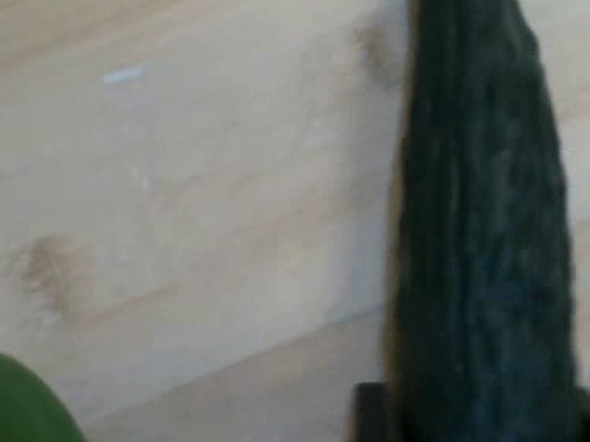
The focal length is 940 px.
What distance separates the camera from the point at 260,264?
0.224 m

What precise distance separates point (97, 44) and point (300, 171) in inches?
2.57

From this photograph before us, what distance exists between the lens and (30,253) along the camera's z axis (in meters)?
0.231

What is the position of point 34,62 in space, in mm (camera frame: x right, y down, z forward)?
(-68, -41, 249)

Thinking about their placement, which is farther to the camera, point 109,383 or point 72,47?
point 72,47

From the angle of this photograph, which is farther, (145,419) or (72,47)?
(72,47)

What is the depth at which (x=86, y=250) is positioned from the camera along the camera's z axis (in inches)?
9.04

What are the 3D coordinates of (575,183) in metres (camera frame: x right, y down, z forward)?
(0.067, -0.009, 0.225)

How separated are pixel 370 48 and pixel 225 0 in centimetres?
4.1

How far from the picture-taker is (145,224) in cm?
23.1

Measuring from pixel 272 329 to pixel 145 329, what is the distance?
0.030m

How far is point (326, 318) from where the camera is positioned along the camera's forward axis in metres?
0.218

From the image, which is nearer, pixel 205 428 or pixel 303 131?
pixel 205 428

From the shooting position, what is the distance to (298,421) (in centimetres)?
21.0

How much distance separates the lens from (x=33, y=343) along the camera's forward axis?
0.731 ft

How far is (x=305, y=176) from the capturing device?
0.758ft

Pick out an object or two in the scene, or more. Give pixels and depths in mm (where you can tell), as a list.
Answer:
- cucumber (489, 214)
- board (117, 182): 235 mm

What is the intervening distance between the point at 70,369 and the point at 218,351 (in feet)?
0.115
